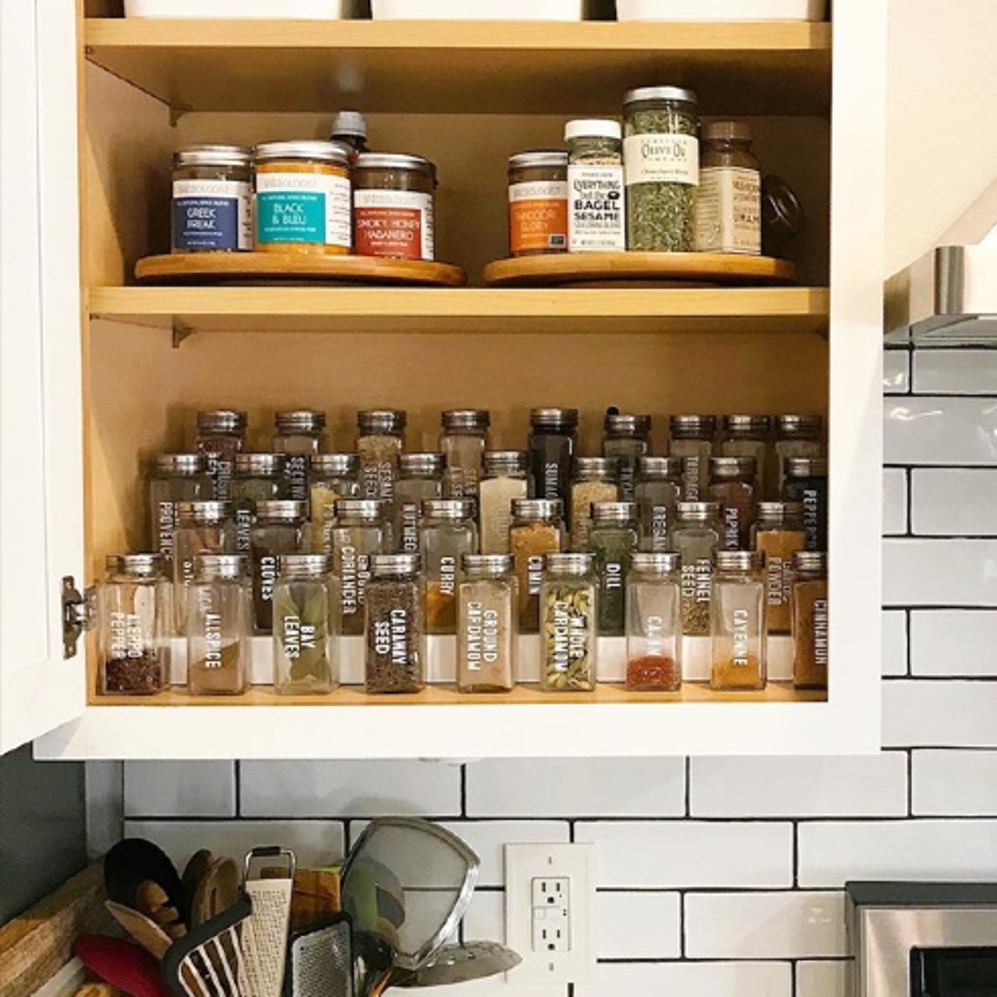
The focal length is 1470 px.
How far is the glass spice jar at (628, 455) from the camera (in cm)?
148.6
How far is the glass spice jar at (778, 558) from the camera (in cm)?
137.6
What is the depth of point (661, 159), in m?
1.314
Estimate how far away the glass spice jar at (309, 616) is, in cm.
132.9
